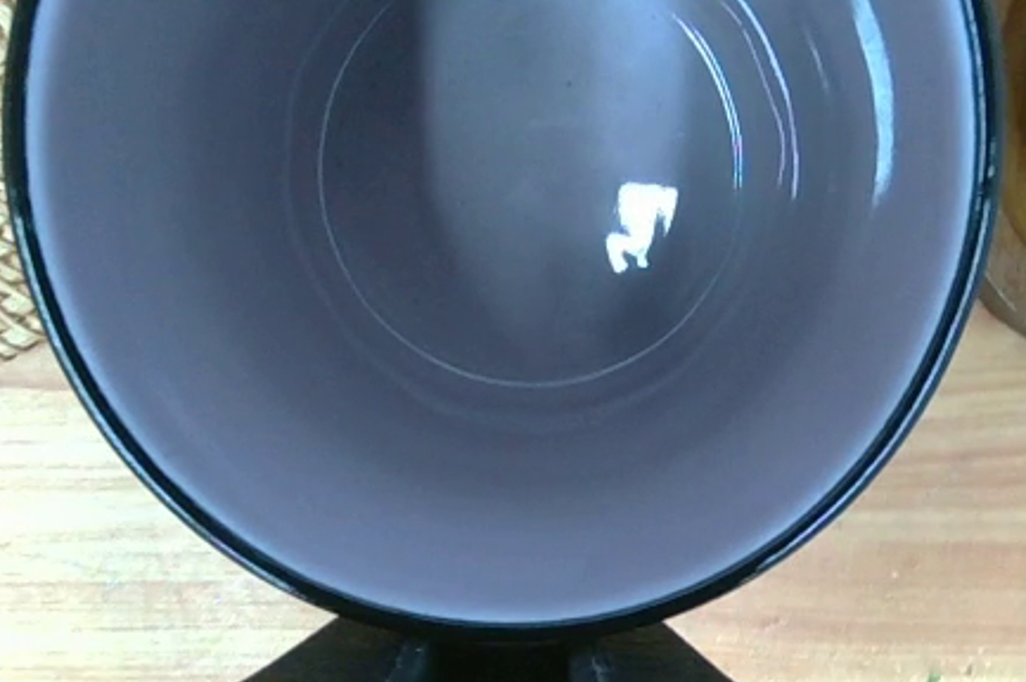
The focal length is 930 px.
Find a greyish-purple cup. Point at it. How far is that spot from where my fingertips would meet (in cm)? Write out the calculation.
Where the fingertips would meet: at (514, 544), depth ≈ 14.9 cm
Greyish-purple cup: at (501, 226), depth ≈ 14.0 cm
Ahead = object depth − fingertip depth = 14.0 − 14.9 = -0.9 cm
Right of the fingertips ≈ -0.2 cm
Down from the fingertips ≈ -4.9 cm
Total distance = √(ahead² + right² + down²) = √((-0.9)² + (-0.2)² + (-4.9)²) = 5.0 cm
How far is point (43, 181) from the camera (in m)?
0.087
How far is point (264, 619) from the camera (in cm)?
20.7
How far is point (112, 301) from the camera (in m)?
0.092
